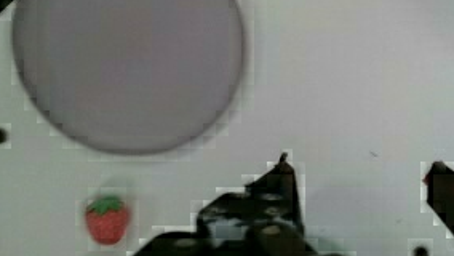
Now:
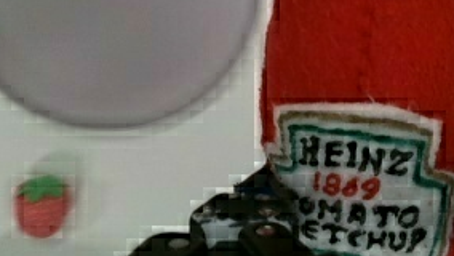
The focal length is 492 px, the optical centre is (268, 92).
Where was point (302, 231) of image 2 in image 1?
moved
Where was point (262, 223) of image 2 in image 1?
on the gripper
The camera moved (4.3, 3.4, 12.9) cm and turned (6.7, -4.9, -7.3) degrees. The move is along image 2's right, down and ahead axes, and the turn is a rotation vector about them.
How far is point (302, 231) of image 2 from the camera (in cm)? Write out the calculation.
In image 1: it moved, so can't triangulate
Depth ≈ 13.3 cm
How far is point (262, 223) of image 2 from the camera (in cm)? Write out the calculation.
In image 1: it moves with the camera, so can't triangulate
Depth ≈ 11.2 cm
